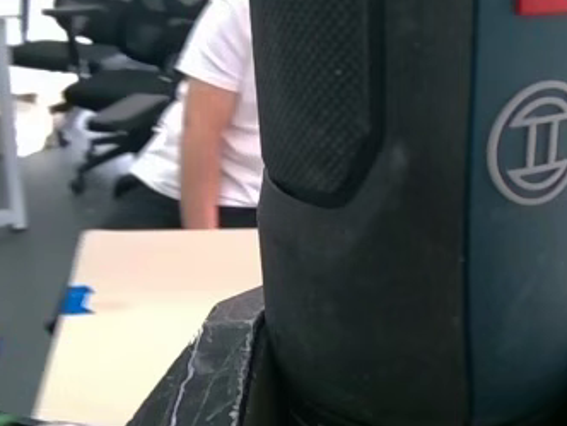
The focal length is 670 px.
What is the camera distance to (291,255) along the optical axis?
68 millimetres

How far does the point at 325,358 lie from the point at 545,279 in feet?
0.077

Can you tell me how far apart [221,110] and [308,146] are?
1.143 m

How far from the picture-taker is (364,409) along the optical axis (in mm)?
68

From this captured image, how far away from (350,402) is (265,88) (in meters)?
0.033

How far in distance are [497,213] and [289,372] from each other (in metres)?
0.030

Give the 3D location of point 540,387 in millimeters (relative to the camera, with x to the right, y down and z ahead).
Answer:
(27, 18, 67)

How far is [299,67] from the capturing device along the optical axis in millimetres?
61

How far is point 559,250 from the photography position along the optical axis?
0.201ft

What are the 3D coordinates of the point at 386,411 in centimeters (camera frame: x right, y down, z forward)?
(1.0, 2.0, 6.7)

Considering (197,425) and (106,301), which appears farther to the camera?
(106,301)

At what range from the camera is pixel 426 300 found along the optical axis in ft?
0.200

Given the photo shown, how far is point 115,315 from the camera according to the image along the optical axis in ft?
1.688

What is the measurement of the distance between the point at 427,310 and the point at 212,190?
1172 mm

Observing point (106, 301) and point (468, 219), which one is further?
point (106, 301)

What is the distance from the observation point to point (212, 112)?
1.186 meters

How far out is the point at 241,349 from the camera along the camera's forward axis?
2.81 inches

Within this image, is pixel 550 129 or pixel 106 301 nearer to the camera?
pixel 550 129

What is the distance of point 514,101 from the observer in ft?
0.184

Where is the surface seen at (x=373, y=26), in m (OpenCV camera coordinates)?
(0.008, -0.016, 0.056)
